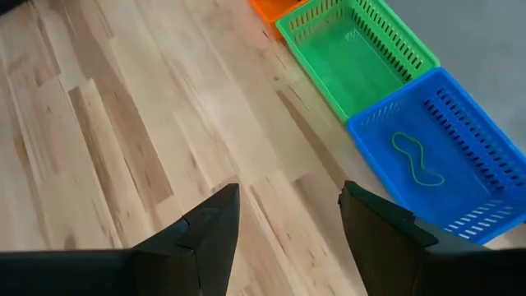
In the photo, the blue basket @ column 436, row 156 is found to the right of the gripper.
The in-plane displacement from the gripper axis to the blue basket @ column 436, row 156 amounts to 176 mm to the right and 56 mm down.
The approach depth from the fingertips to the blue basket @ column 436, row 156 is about 179 mm.
